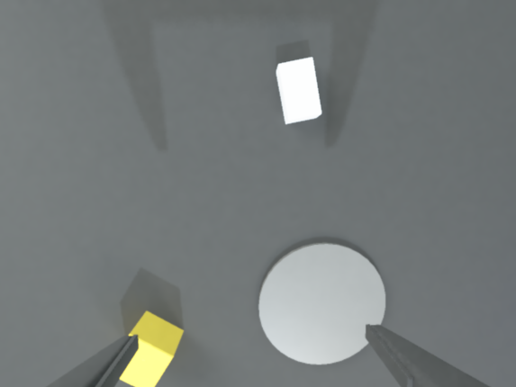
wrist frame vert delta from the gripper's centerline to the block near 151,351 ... Down 4 centimeters
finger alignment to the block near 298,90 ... Right 3 centimeters, up 12 centimeters
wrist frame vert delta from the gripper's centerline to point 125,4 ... Up 17 centimeters
